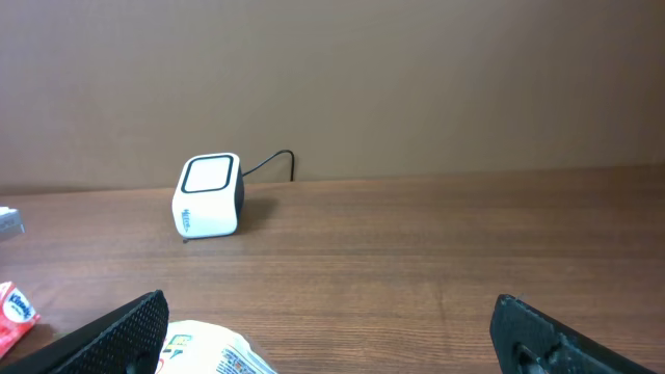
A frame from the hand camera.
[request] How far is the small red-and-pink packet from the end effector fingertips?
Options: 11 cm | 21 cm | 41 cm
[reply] 41 cm
